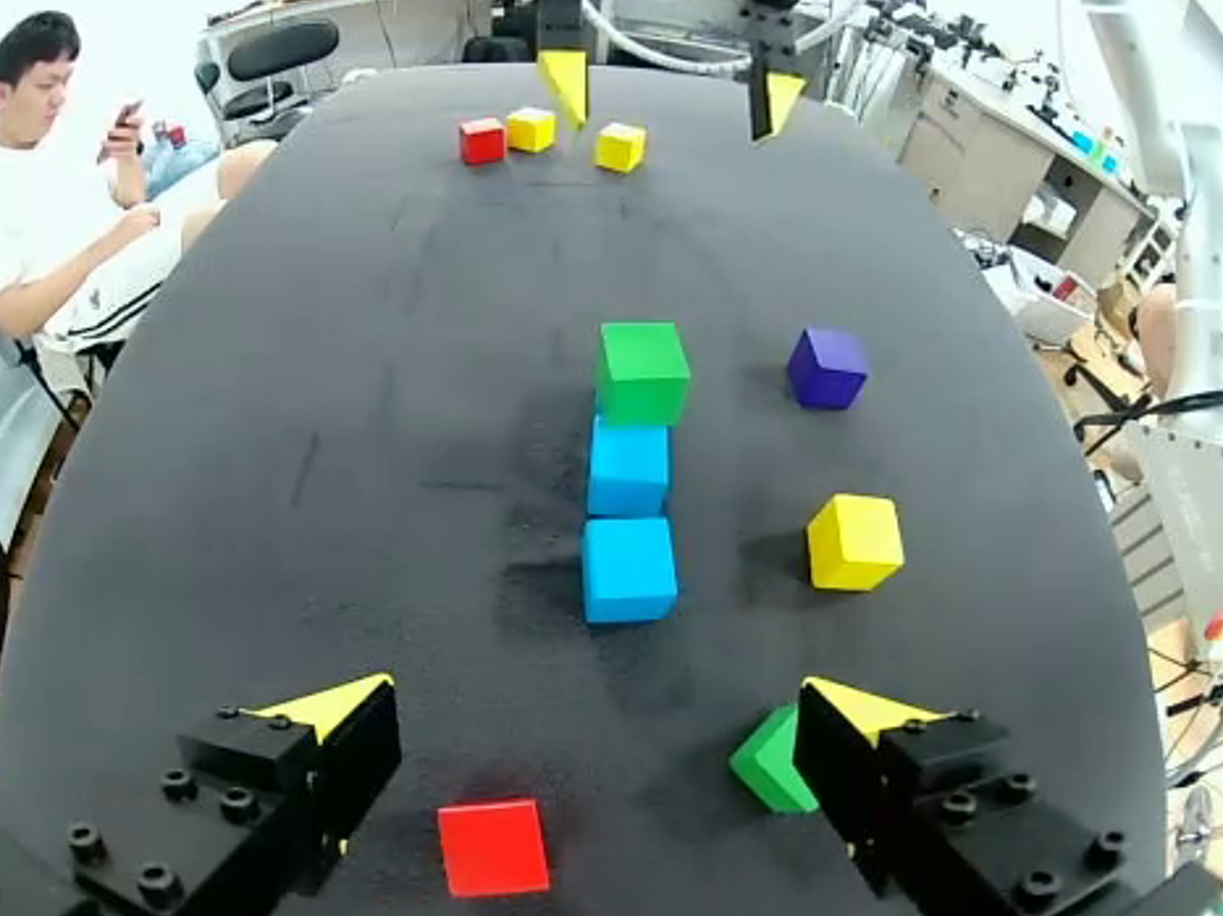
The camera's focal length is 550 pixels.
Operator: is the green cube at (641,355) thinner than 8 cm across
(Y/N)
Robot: Y
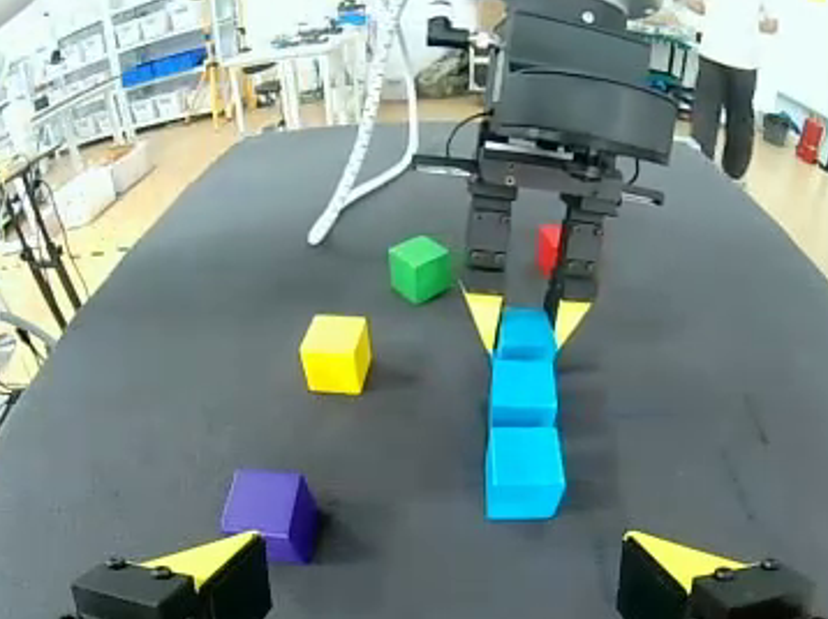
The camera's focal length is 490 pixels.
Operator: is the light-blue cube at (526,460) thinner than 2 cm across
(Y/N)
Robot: N
